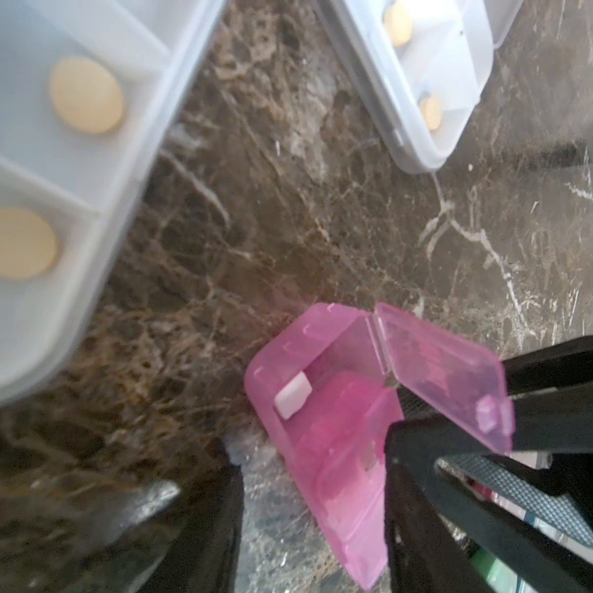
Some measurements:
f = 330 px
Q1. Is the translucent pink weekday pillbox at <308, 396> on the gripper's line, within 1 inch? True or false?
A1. true

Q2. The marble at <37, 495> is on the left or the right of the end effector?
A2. left

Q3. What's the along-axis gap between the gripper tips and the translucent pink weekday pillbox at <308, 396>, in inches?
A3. approx. 0.7 inches

